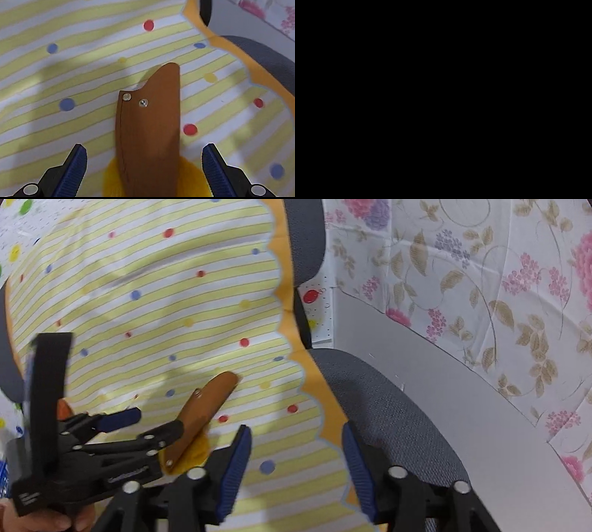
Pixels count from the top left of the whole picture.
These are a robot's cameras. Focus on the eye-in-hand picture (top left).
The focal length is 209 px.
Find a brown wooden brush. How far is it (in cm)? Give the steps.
Location: (150, 146)
Edge pixels: (115, 148), (179, 148)
Apparent span = 179 - 115 = 64 px
Physical span ≈ 4.9 cm
Depth = focal length × physical span / apparent span = 209 × 4.9 / 64 = 16.0 cm
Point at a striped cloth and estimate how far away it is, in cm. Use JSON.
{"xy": [6, 28], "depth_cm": 14.1}
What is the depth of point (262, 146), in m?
0.16
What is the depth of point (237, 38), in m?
0.26
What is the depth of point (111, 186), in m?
0.14
